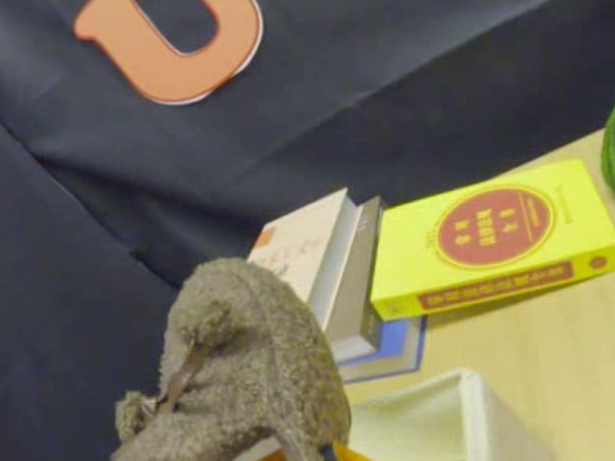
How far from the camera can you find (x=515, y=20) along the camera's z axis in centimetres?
65.2

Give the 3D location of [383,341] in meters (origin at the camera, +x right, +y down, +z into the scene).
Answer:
(0.087, 0.148, 0.556)

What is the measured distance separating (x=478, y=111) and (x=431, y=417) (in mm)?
622

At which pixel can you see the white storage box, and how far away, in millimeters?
(480, 451), 231 millimeters

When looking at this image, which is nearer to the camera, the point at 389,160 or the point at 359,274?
the point at 359,274

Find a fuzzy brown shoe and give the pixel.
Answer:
[242,381]

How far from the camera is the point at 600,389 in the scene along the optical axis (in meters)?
0.356

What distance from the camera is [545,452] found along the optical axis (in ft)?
1.039

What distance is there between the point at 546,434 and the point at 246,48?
76.1 centimetres

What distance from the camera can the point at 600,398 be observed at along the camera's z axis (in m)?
0.349

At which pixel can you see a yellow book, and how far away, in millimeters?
[495,238], 523 millimeters

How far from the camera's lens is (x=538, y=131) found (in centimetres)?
75.7

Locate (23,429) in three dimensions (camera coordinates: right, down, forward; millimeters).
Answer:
(-562, 446, 777)

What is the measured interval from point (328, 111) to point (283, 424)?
0.753 m

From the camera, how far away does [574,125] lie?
0.734m

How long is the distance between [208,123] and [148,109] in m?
0.127

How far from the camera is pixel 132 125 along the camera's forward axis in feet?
2.981

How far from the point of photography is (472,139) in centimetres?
79.7

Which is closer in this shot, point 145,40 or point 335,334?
point 335,334

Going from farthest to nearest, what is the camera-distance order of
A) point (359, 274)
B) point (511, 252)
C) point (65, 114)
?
point (65, 114) > point (359, 274) > point (511, 252)
